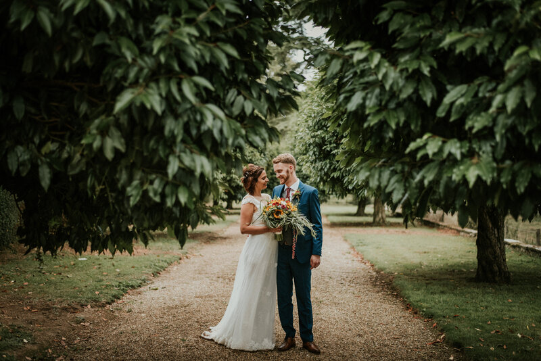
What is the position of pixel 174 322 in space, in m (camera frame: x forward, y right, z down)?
(6.21, -1.59, 2.34)

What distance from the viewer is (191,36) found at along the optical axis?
234 cm

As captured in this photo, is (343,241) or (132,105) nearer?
(132,105)

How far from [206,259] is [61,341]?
23.3 feet

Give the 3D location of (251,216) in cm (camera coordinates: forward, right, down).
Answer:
(532, -27, 51)

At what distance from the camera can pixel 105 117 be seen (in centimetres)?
238

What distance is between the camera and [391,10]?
2.48 metres

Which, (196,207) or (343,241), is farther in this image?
(343,241)

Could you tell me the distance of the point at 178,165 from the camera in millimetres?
2428

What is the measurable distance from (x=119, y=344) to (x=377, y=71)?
16.3ft

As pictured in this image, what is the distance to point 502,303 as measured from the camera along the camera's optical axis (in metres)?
6.90

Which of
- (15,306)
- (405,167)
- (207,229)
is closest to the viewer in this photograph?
(405,167)

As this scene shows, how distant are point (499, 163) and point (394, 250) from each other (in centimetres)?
1174

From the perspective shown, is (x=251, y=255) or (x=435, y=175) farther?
(x=251, y=255)

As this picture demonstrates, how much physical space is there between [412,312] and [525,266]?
17.2 feet

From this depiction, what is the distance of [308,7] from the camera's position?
10.9 ft

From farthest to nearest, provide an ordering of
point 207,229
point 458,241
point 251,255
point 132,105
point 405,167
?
1. point 207,229
2. point 458,241
3. point 251,255
4. point 405,167
5. point 132,105

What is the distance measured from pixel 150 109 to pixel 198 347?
3.97 meters

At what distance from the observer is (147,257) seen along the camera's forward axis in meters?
11.4

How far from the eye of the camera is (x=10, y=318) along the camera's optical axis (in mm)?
5652

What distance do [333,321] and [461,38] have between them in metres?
5.22

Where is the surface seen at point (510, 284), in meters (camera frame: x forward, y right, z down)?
(8.22, 5.23, 2.28)

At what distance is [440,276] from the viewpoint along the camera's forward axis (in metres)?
9.33
